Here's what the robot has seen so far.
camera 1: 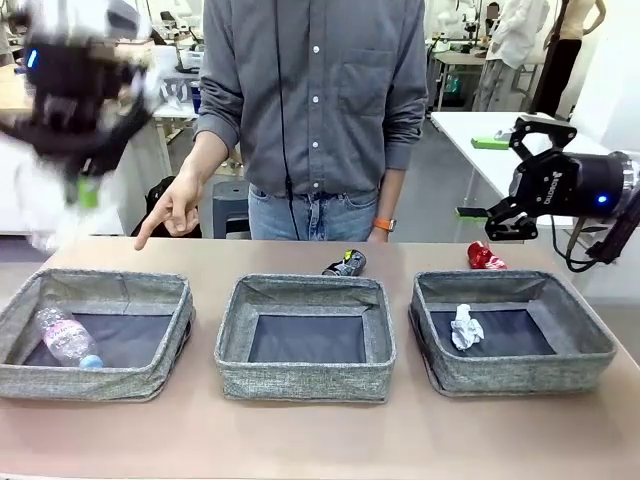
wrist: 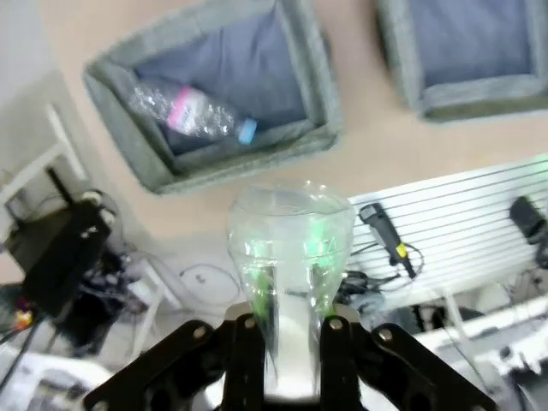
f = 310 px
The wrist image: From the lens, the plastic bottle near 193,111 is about 14.4 inches away.
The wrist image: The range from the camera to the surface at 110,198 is 62.5 inches.
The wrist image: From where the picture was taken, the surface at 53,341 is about 70.9 inches away.
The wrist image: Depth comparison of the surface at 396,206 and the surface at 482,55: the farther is the surface at 396,206.
